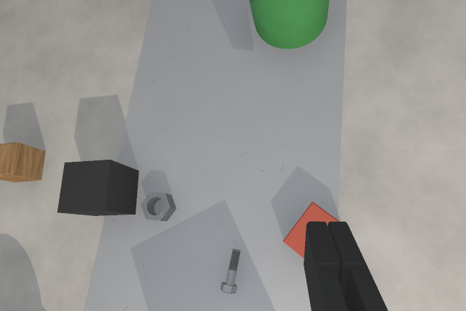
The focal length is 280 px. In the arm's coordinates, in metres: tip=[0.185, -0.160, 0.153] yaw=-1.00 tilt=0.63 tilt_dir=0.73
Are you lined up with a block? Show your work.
Block: at (98, 188)
Where the gripper would land if lowered straight down: (315, 240)
Gap right in the picture ≈ -0.181 m
Gap up in the picture ≈ 0.042 m
Picture right, in the arm's axes = (cos(yaw), sin(yaw)) = (cos(-1.00), sin(-1.00)) = (0.540, -0.841)
Picture up, in the arm's axes = (-sin(yaw), cos(yaw)) = (0.841, 0.540)
Move = gap right * picture right + gap up * picture up = -0.181 * (0.540, -0.841) + 0.042 * (0.841, 0.540) = (-0.062, 0.175) m
New position = tip + move = (0.185, -0.160) + (-0.062, 0.175) = (0.123, 0.015) m
Length of the move = sqrt((-0.062)^2 + 0.175^2) = 0.186 m
Lined up (within 0.02 m)? 0.186 >= 0.02, so no
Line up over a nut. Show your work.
Nut: at (151, 204)
Where the gripper would land if lowered straight down: (315, 240)
Gap right in the picture ≈ -0.154 m
Gap up in the picture ≈ 0.032 m
Picture right, in the arm's axes = (cos(yaw), sin(yaw)) = (cos(-1.00), sin(-1.00)) = (0.540, -0.841)
Picture up, in the arm's axes = (-sin(yaw), cos(yaw)) = (0.841, 0.540)
Move = gap right * picture right + gap up * picture up = -0.154 * (0.540, -0.841) + 0.032 * (0.841, 0.540) = (-0.056, 0.147) m
New position = tip + move = (0.185, -0.160) + (-0.056, 0.147) = (0.129, -0.013) m
Length of the move = sqrt((-0.056)^2 + 0.147^2) = 0.157 m
Lined up before moving (within 0.02 m)? 0.157 >= 0.02, so no
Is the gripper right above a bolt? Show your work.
Bolt: at (231, 274)
Where the gripper would land if lowered straight down: (315, 240)
Gap right in the picture ≈ -0.072 m
Gap up in the picture ≈ -0.029 m
Picture right, in the arm's axes = (cos(yaw), sin(yaw)) = (cos(-1.00), sin(-1.00)) = (0.540, -0.841)
Picture up, in the arm's axes = (-sin(yaw), cos(yaw)) = (0.841, 0.540)
Move = gap right * picture right + gap up * picture up = -0.072 * (0.540, -0.841) + (-0.029) * (0.841, 0.540) = (-0.063, 0.045) m
New position = tip + move = (0.185, -0.160) + (-0.063, 0.045) = (0.122, -0.115) m
Length of the move = sqrt((-0.063)^2 + 0.045^2) = 0.077 m
Lined up (within 0.02 m)? 0.077 >= 0.02, so no
